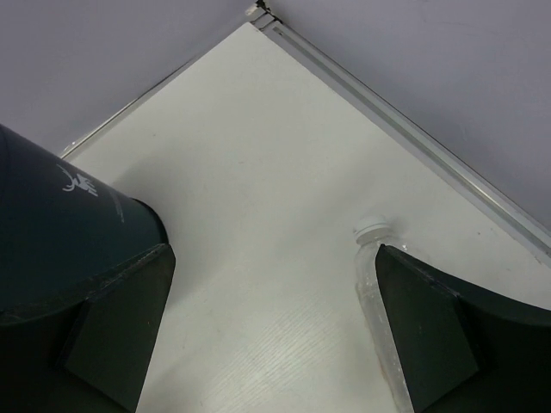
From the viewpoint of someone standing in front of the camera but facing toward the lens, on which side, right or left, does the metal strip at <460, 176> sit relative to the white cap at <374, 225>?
Left

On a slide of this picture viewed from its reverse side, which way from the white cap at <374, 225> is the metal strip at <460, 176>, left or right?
Left

